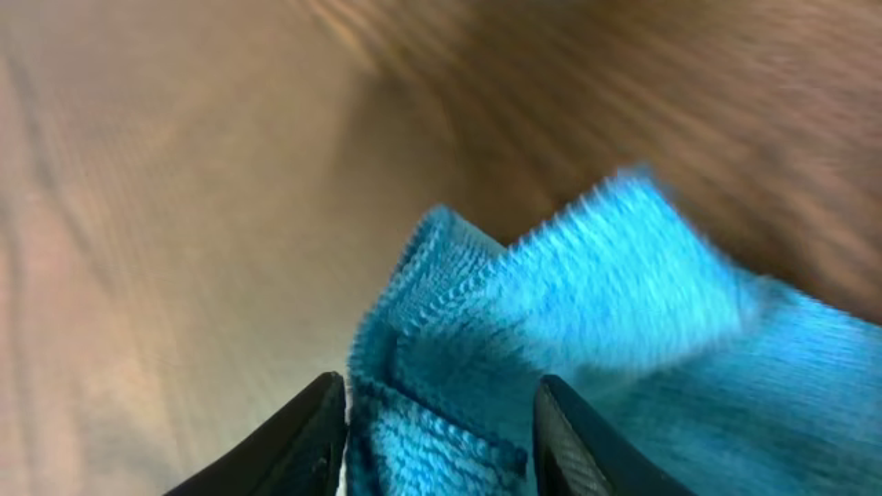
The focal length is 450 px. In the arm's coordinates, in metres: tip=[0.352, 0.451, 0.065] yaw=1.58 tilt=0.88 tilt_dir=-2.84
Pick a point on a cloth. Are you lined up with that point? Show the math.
Cloth: at (726, 371)
Going straight down, the gripper lands at: (442, 411)
Offset right in the picture ≈ 0.070 m
Offset up in the picture ≈ 0.013 m
Picture right, in the arm's axes = (cos(yaw), sin(yaw)) = (cos(1.58), sin(1.58)) = (-0.009, 1.000)
Picture up, in the arm's axes = (-sin(yaw), cos(yaw)) = (-1.000, -0.009)
Move = offset right * picture right + offset up * picture up = 0.070 * (-0.009, 1.000) + 0.013 * (-1.000, -0.009) = (-0.014, 0.070) m
New position = tip + move = (0.352, 0.451) + (-0.014, 0.070) = (0.338, 0.521) m
Distance to move = sqrt((-0.014)^2 + 0.070^2) = 0.071 m
Lined up (within 0.02 m)? 0.071 >= 0.02, so no
